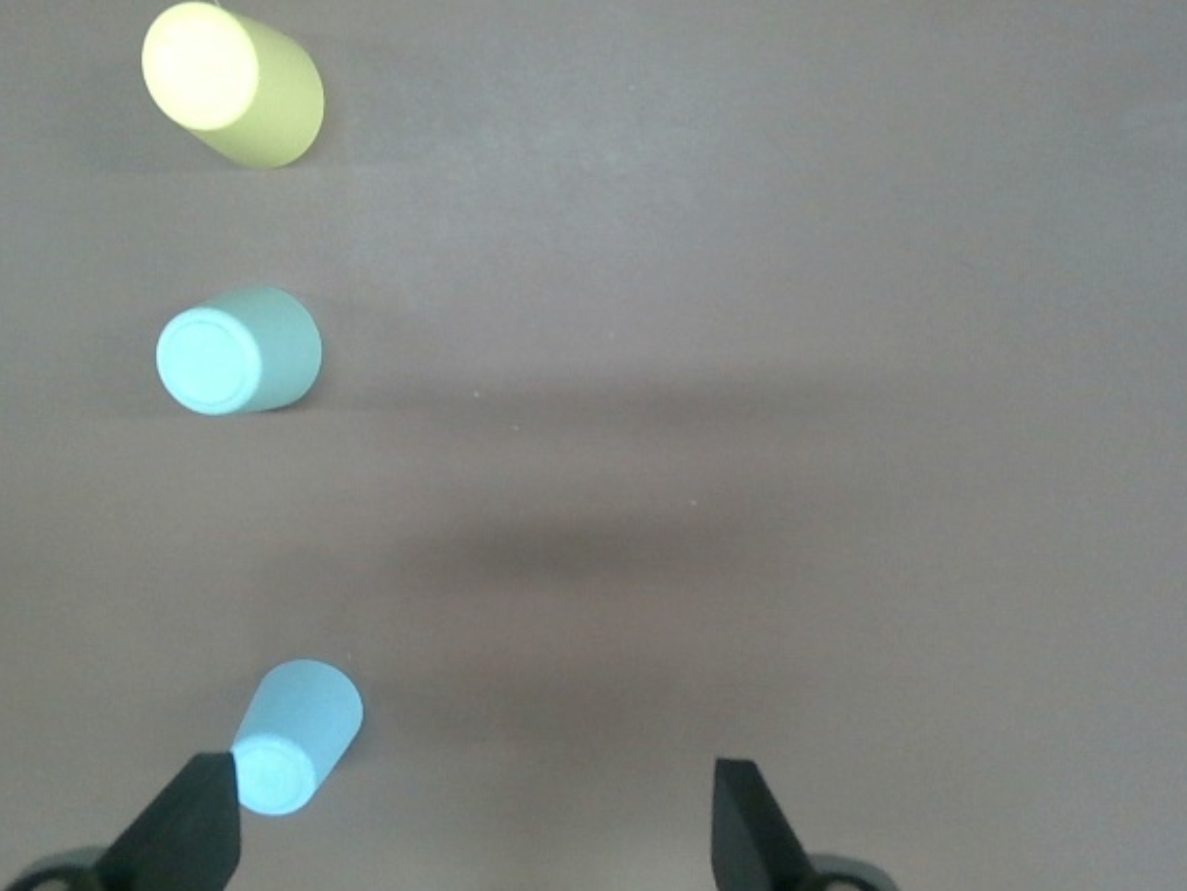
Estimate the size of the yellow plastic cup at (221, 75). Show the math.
Actual size: about 10.0 cm
Opposite edges: (149, 32), (318, 133)
Size in the image = sqrt((318 - 149)^2 + (133 - 32)^2) = 197 px
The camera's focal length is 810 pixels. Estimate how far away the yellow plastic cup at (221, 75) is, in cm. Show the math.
Distance from the camera = focal length * actual size / size in the image = 810 * 10.0 / 197 = 41.1 cm
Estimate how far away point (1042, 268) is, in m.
0.480
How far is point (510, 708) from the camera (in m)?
0.566
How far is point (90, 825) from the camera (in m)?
0.601
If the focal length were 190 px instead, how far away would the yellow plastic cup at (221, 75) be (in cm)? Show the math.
Distance from the camera = focal length * actual size / size in the image = 190 * 10.0 / 197 = 9.6 cm
